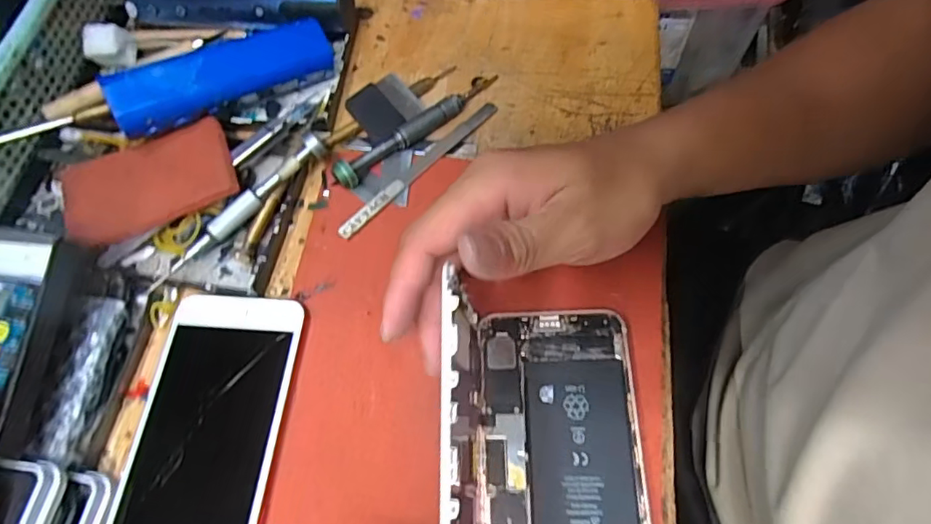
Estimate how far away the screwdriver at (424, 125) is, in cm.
35.1
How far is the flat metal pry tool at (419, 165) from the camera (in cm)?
34.5
